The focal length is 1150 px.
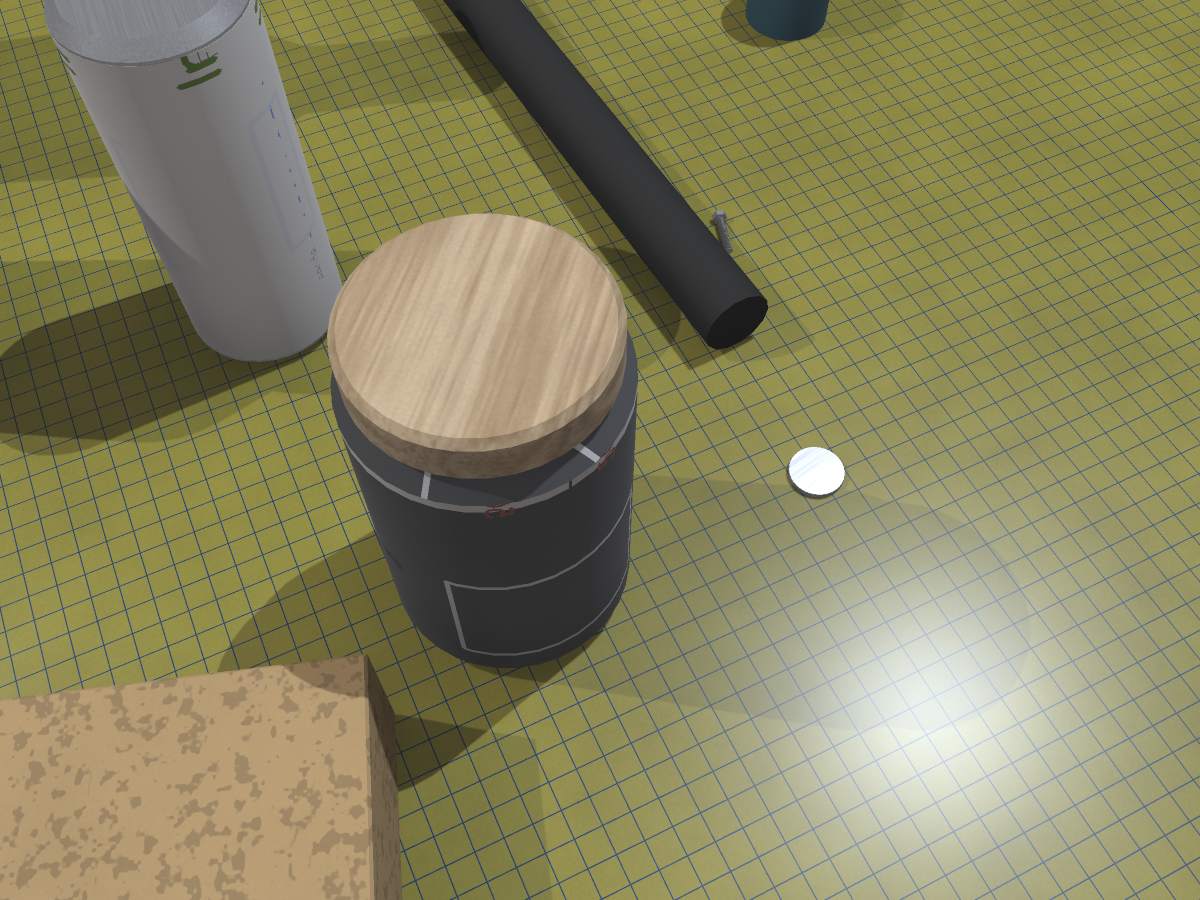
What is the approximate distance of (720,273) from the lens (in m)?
0.39

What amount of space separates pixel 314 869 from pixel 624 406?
5.04 inches

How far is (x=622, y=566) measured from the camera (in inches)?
12.88

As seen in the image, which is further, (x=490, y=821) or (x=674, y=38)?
(x=674, y=38)

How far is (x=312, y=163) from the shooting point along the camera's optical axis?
0.45 meters

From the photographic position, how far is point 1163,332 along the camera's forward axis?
0.40m

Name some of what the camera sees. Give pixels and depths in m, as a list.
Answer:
- can (208, 163): 0.317 m
- bolt (722, 227): 0.425 m

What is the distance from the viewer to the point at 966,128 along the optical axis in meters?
0.46

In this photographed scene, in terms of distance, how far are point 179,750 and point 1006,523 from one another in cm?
25.1

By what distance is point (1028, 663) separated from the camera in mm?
340

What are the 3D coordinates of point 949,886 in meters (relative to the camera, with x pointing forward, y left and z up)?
(0.307, -0.093, -0.117)

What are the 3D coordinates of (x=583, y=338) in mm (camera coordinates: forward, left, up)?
(249, 4, 24)

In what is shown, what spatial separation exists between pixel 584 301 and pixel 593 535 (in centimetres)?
6.2

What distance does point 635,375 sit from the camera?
26.7 centimetres

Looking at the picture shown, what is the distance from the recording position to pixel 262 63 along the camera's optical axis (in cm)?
31.2

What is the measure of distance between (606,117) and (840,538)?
180 mm

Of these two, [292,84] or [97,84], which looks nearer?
[97,84]

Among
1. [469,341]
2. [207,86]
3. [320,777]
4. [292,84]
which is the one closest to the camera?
[469,341]
